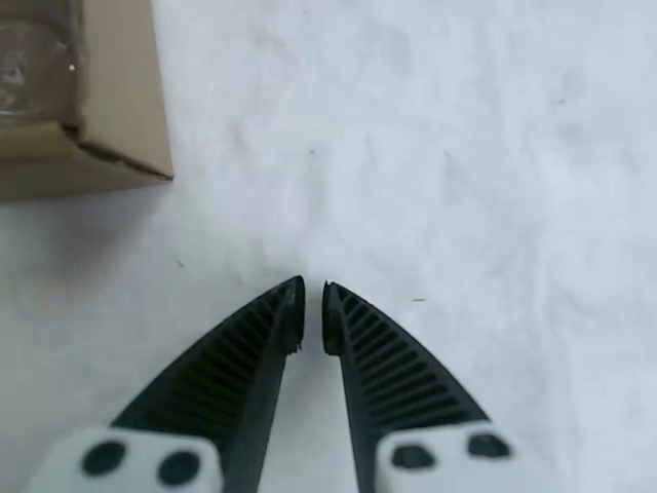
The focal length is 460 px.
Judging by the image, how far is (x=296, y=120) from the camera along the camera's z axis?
0.167 m

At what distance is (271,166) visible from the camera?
0.166 m

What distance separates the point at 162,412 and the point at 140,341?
8.2 cm

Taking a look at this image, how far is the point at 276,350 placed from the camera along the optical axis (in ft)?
0.372

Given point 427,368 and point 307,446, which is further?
point 307,446

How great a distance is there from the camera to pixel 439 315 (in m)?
0.169

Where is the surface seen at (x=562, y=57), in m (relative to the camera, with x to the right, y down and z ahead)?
(0.084, -0.071, 0.175)

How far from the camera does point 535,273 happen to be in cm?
17.2

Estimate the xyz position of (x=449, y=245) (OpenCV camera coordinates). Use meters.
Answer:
(0.041, 0.000, 0.170)

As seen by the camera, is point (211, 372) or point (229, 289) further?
point (229, 289)

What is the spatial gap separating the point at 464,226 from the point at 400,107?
1.96 inches

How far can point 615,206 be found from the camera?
174mm

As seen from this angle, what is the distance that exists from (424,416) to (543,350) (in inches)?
3.99

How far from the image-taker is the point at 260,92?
0.547 ft

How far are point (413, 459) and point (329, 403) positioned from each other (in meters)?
0.089

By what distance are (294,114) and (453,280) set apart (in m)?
0.084

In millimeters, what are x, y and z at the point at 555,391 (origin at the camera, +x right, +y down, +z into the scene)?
(80, 53, 171)

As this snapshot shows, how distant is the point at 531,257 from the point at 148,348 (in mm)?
141

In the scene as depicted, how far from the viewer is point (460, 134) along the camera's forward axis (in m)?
0.172

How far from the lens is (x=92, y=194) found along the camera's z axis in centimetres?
16.3

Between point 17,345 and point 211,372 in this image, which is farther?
point 17,345
